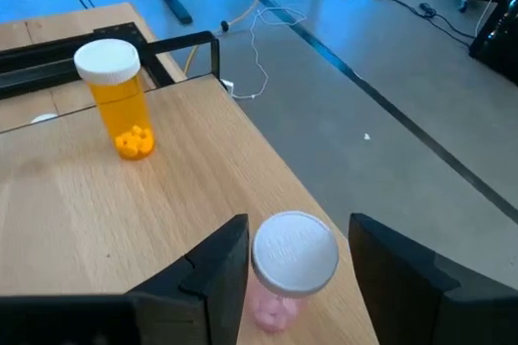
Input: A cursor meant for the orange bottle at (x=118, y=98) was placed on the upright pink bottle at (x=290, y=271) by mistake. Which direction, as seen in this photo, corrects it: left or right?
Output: left
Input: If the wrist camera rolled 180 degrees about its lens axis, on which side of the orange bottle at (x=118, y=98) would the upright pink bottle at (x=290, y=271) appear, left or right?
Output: left
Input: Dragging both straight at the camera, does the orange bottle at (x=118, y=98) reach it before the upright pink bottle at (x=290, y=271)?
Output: no
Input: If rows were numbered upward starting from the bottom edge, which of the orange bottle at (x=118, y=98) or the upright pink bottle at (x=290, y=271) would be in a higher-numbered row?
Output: the orange bottle
